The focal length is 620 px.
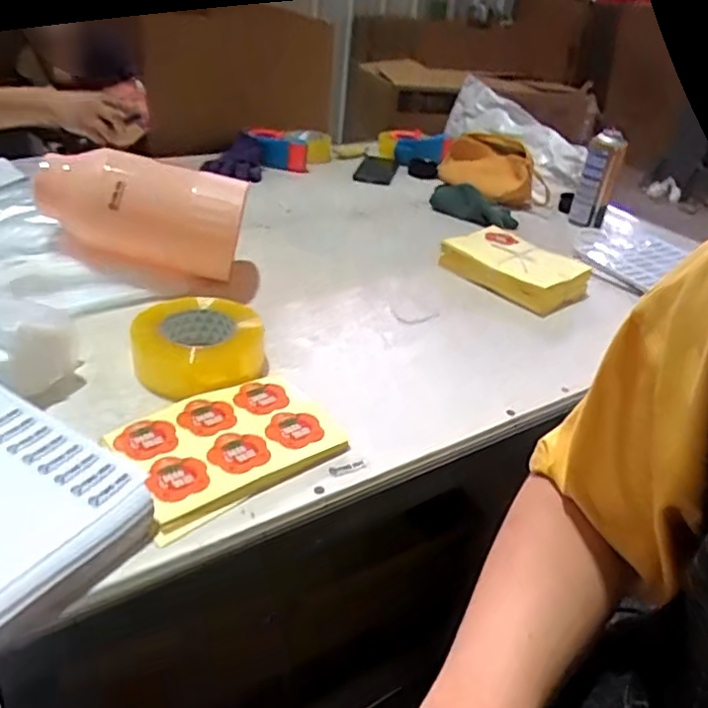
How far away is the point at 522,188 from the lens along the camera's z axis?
1.228 metres

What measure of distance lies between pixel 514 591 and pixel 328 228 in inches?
32.00

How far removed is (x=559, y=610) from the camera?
36.2 cm

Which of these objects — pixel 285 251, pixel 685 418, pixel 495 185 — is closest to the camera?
pixel 685 418

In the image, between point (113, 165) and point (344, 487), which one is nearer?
point (344, 487)

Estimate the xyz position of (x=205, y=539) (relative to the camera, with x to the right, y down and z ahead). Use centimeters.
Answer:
(-11.7, 14.6, 49.1)

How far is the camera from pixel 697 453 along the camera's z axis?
283mm

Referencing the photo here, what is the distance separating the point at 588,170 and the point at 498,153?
0.185 m

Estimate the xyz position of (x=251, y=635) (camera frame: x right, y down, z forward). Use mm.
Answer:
(-119, 328, 729)

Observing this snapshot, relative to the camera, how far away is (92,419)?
60.0 centimetres

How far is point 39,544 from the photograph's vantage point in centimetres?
49.3

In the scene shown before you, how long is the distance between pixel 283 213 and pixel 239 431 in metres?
0.585

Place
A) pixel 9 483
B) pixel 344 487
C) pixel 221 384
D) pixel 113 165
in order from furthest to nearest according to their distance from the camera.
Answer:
pixel 113 165, pixel 221 384, pixel 344 487, pixel 9 483

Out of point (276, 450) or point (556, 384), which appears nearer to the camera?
point (276, 450)

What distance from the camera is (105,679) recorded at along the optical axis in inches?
24.48

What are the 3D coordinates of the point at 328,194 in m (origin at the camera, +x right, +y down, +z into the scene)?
(-0.049, -0.313, 1.226)

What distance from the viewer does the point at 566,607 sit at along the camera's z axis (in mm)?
364

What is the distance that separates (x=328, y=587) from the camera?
76.2 centimetres

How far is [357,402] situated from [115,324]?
0.332 metres

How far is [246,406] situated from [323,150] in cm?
92.6

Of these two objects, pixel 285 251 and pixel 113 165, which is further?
pixel 285 251

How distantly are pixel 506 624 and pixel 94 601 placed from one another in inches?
11.34

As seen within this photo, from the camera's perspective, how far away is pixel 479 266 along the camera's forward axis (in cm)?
91.2
